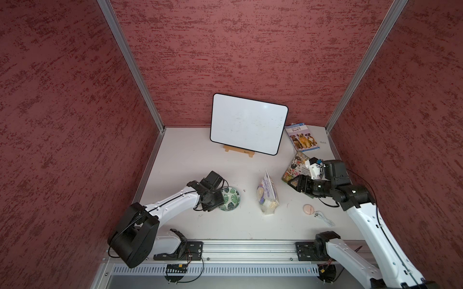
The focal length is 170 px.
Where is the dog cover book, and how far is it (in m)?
(303, 140), 1.131 m
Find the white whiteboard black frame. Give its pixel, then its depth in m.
(255, 127), 0.975 m
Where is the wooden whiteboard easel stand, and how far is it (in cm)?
(251, 154), 105.1 cm
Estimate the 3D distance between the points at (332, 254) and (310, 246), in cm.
15.6
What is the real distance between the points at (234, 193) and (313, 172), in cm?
39.3
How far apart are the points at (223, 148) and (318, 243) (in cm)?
67.5
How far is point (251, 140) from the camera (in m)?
0.985
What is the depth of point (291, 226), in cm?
82.6
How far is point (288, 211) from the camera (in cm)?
87.7
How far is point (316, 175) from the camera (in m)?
0.672
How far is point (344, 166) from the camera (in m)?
0.559
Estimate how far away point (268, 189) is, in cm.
76.1
